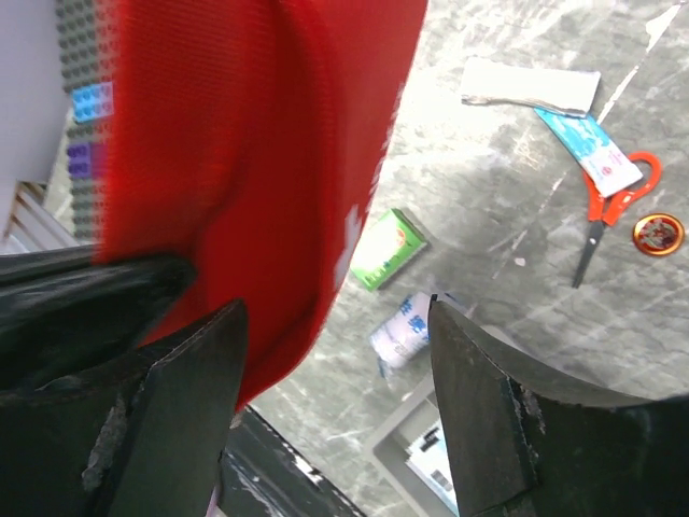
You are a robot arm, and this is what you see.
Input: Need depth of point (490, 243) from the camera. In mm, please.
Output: Point (490, 243) sits about 302 mm away.
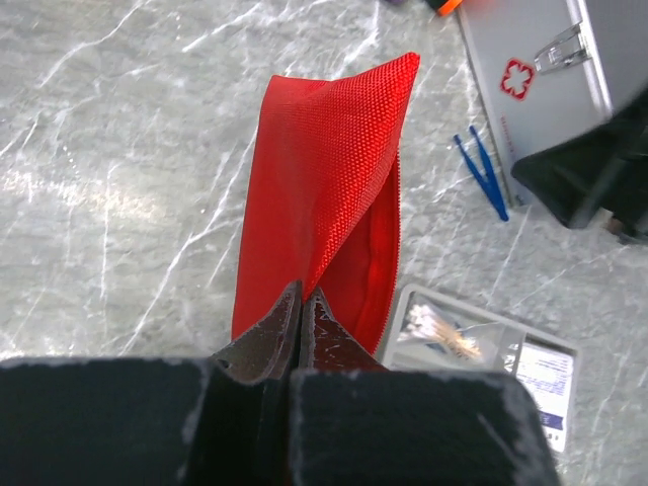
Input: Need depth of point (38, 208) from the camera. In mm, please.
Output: Point (38, 208) sits about 266 mm away.
